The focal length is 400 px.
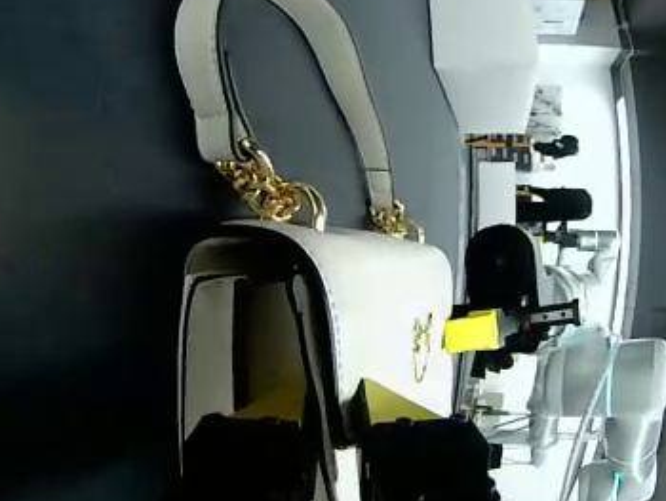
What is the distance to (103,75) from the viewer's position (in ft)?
0.268

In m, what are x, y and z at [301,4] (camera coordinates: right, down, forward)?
(-0.014, -0.106, 0.151)

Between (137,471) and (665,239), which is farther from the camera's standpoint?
(665,239)

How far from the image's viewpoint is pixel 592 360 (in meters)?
0.382

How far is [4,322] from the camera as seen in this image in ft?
0.204

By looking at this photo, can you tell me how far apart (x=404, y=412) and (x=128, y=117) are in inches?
4.12

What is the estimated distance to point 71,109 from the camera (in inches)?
2.94

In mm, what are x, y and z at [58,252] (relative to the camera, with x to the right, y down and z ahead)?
(-62, 1, 75)

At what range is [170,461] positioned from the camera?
0.353ft

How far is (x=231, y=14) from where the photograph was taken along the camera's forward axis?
0.406ft

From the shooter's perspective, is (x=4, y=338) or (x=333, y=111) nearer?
(x=4, y=338)

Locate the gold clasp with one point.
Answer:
[423, 336]

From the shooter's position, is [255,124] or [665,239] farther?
[665,239]

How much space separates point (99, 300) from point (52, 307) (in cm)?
1.4

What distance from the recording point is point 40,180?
70mm

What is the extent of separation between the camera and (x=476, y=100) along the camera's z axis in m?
0.590

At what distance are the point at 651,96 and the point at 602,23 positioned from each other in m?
1.169

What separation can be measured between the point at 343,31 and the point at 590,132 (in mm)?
5569
